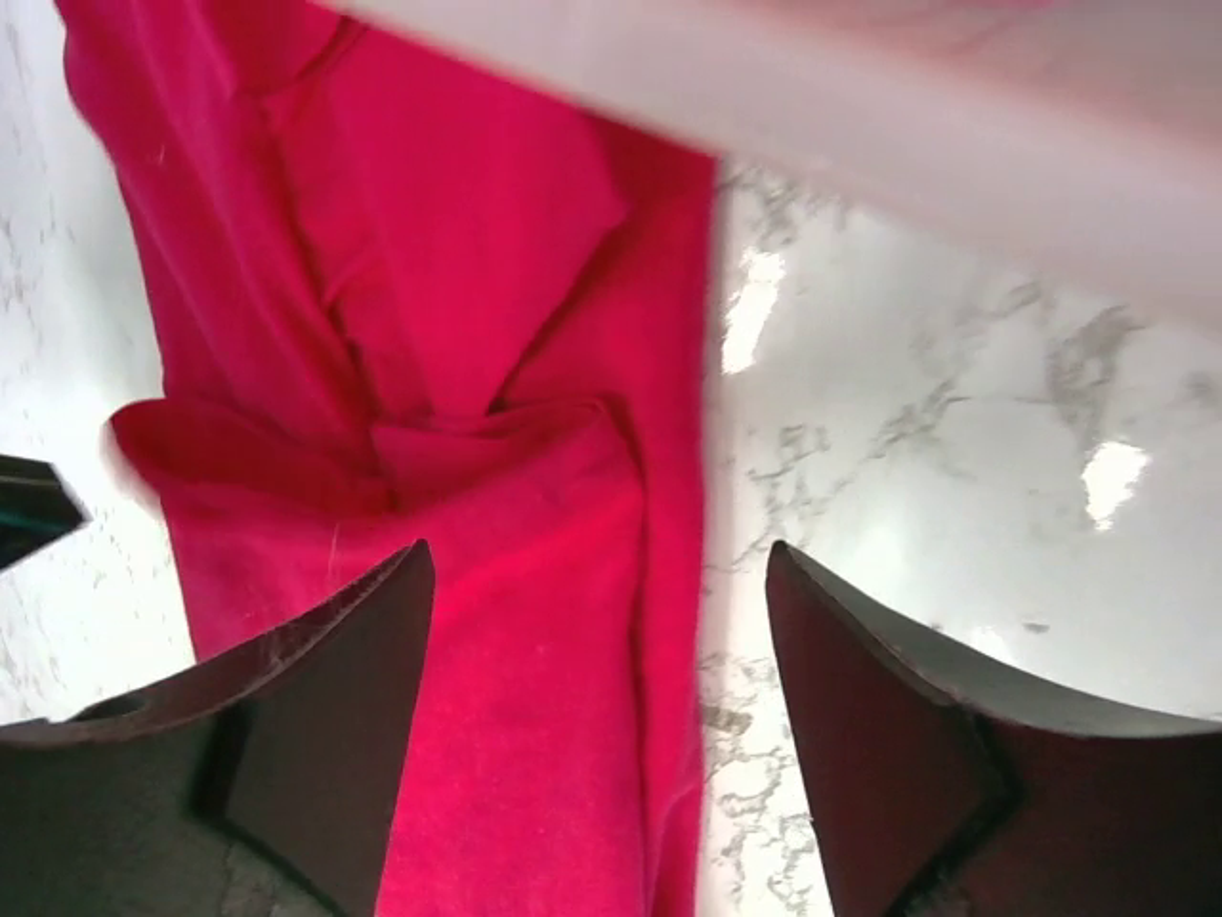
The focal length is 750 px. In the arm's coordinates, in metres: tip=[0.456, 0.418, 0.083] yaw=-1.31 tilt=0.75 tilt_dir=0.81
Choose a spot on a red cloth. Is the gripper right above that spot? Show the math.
Red cloth: pixel (426, 276)
Going straight down, the gripper lands at: (687, 496)
Gap right in the image ≈ -0.072 m
Gap up in the image ≈ 0.055 m
Image right, in the arm's axes = (cos(yaw), sin(yaw)) = (cos(-1.31), sin(-1.31)) = (0.258, -0.966)
Image up, in the arm's axes = (-sin(yaw), cos(yaw)) = (0.966, 0.258)
Move = gap right * image right + gap up * image up = -0.072 * (0.258, -0.966) + 0.055 * (0.966, 0.258) = (0.035, 0.084) m
Goal = tip + move = (0.456, 0.418) + (0.035, 0.084) = (0.491, 0.502) m
Length of the move = sqrt(0.035^2 + 0.084^2) = 0.091 m
Lined up (within 0.02 m)? 0.091 >= 0.02, so no
